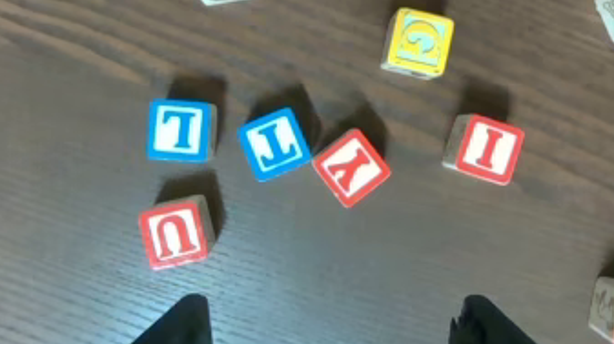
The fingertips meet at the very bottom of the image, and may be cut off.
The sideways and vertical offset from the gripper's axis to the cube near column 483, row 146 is 81 mm right and 75 mm down.
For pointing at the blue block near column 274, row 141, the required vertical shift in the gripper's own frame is down.
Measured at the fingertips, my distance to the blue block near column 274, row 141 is 211 mm.
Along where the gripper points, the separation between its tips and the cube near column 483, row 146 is 201 mm.
